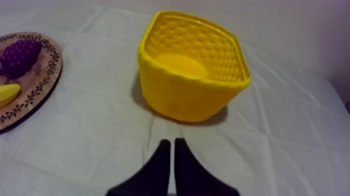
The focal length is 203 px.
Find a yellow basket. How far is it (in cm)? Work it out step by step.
Position in the image: (177, 99)
Endpoints: (138, 44), (237, 94)
Span in the image = sqrt((237 - 138)^2 + (94 - 44)^2) = 111 px
Physical span ≈ 16.3 cm
Depth = focal length * physical span / span in the image = 203 * 16.3 / 111 = 29.8 cm
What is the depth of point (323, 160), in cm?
37.3
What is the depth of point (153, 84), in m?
0.290
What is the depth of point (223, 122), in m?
0.373
